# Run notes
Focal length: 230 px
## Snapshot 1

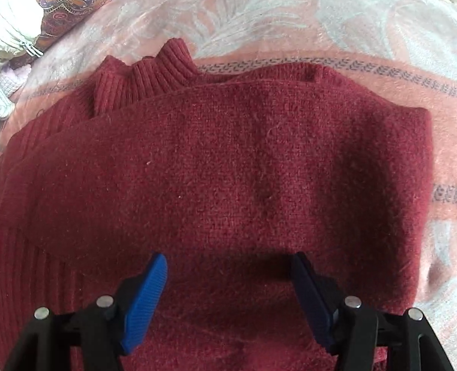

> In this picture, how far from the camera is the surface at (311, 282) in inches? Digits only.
3.4
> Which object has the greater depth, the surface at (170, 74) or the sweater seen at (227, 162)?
surface at (170, 74)
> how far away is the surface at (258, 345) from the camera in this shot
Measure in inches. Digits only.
4.3
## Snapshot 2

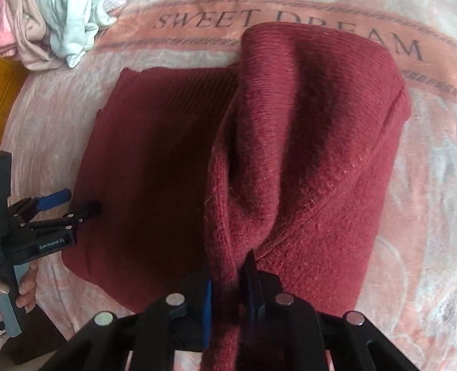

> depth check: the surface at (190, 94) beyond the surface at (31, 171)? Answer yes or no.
No.
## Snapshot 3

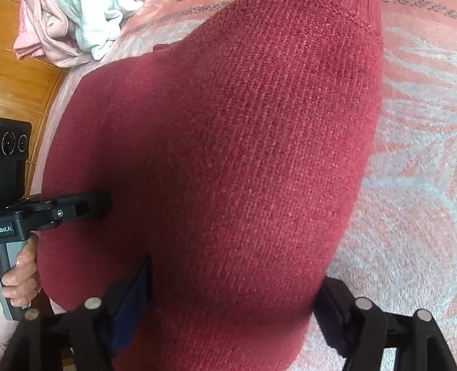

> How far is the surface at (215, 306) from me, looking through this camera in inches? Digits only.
3.1
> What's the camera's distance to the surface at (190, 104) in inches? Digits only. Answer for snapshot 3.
3.6
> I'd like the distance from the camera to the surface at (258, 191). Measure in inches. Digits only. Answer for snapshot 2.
4.7
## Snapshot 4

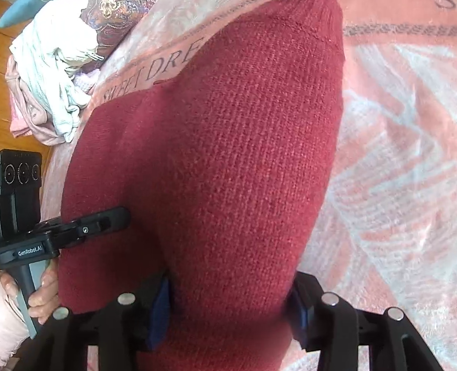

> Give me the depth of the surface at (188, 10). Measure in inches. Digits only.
13.2
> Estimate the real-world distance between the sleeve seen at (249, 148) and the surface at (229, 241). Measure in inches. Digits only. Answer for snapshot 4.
1.5
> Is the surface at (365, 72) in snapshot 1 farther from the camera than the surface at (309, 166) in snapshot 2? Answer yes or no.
Yes.
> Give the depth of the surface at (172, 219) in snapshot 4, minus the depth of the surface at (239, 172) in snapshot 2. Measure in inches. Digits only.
-0.9
